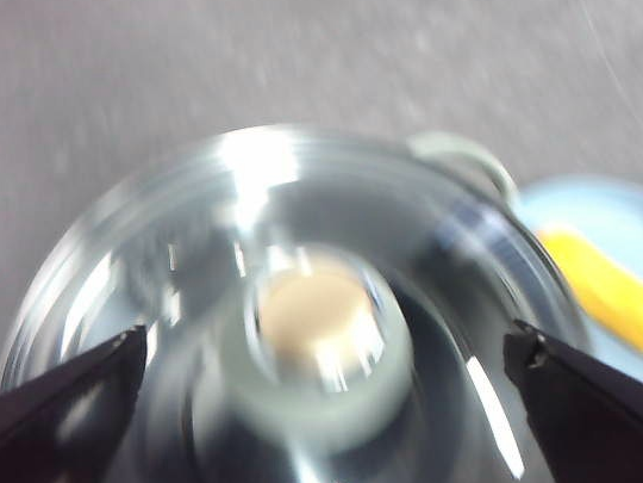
In the frame, are the jaws right or left of the yellow corn @ (618, 301)? left
To place the yellow corn @ (618, 301) at the lid @ (326, 290), which direction across the image would it travel, left or right? left
Would carrying the lid @ (326, 290) to the yellow corn @ (618, 301) move it farther from the camera or closer to the camera? farther
